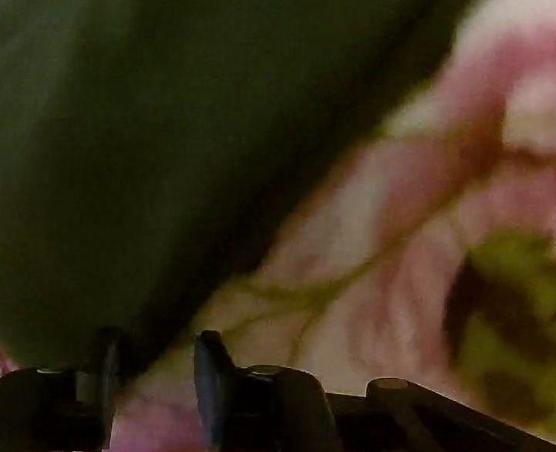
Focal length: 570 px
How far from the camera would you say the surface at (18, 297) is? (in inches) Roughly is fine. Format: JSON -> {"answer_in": 6}
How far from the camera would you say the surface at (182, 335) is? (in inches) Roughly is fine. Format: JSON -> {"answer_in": 6}
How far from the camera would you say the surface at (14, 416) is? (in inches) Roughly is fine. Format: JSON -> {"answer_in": 3}
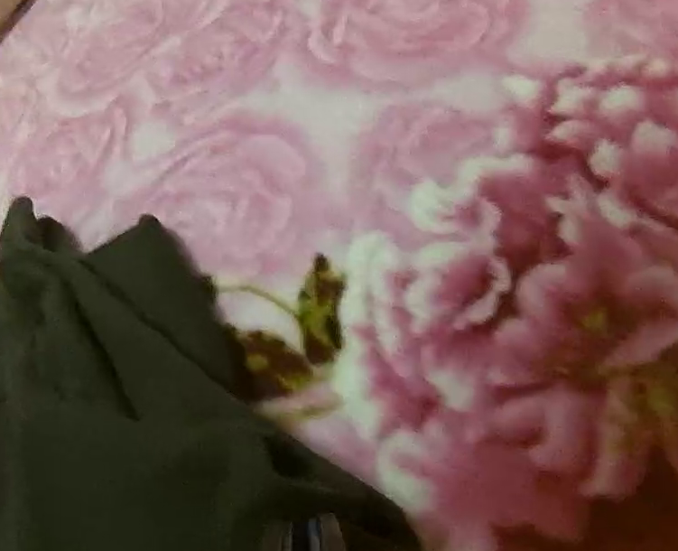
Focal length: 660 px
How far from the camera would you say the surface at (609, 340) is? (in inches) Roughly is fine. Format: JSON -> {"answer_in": 8}
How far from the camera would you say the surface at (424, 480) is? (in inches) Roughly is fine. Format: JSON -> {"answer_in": 9}
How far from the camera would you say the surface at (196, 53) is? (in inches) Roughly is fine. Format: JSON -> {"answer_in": 16}
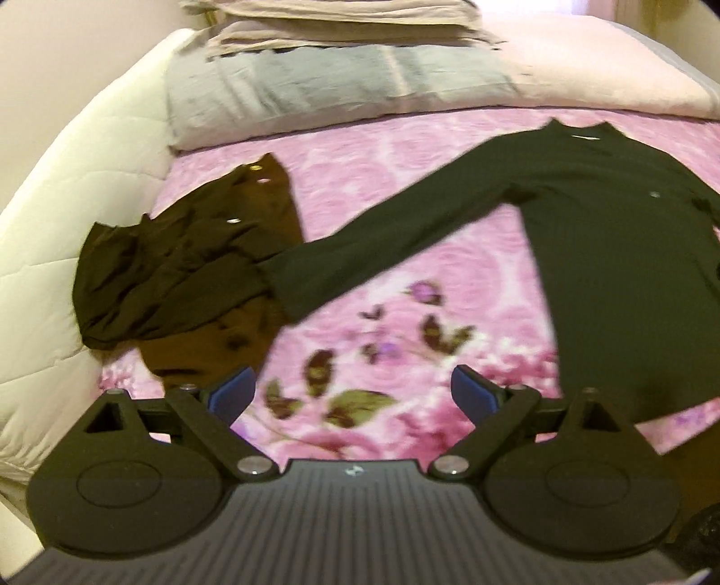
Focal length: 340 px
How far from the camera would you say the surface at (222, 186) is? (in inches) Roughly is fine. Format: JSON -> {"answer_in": 23}
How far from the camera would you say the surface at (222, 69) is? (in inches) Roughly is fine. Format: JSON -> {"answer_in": 24}
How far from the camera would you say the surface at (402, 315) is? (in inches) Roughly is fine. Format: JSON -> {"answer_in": 17}
